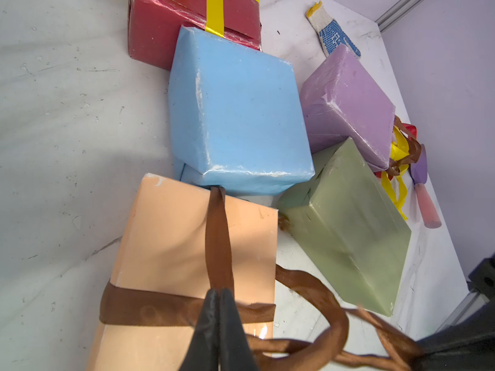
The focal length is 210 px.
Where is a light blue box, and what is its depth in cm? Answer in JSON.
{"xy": [240, 146], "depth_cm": 18.2}
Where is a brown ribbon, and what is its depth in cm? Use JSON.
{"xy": [128, 307], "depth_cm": 13.2}
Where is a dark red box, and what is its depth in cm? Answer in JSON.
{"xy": [157, 18], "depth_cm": 19.3}
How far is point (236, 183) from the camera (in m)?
0.20
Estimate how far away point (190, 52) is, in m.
0.19
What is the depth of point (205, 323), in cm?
7.3
